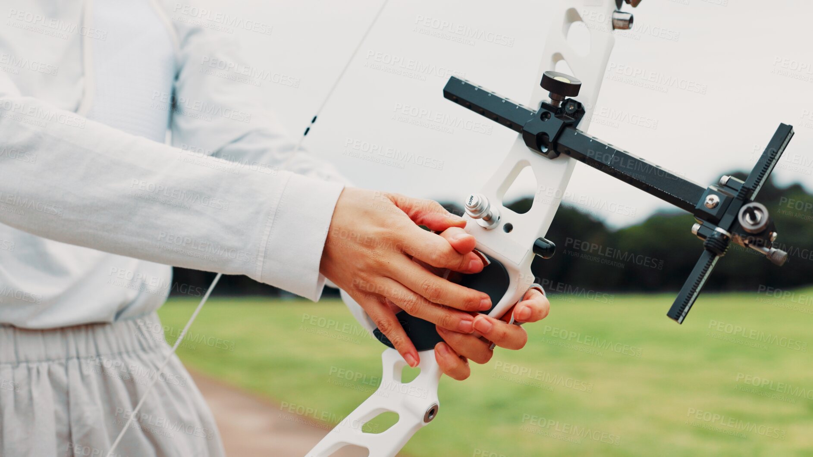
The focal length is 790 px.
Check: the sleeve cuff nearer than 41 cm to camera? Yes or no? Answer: No
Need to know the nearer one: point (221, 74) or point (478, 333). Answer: Point (478, 333)
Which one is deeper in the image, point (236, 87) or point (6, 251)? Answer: Point (236, 87)
